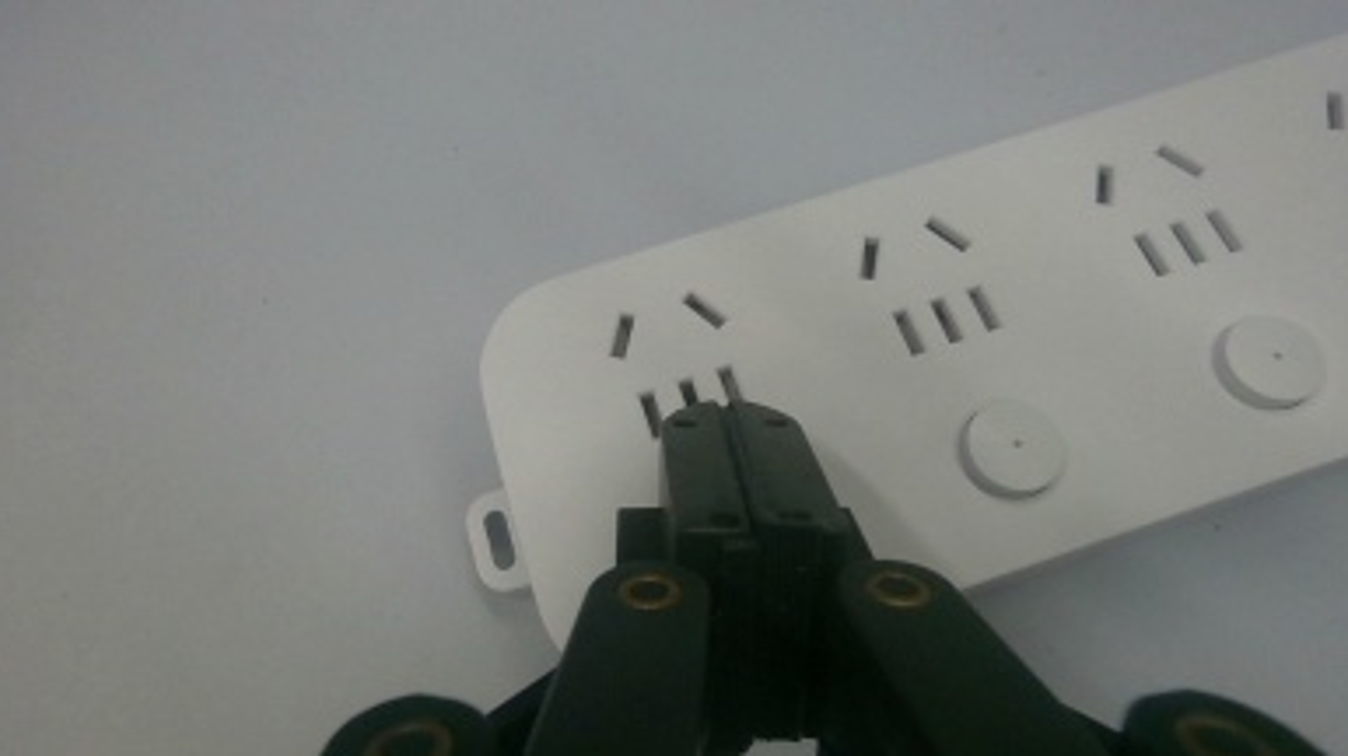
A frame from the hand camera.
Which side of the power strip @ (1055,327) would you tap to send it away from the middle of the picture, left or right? left
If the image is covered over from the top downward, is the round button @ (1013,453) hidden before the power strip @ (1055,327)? no
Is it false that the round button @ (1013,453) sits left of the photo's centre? yes
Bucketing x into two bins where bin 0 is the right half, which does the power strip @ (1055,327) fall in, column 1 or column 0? column 0
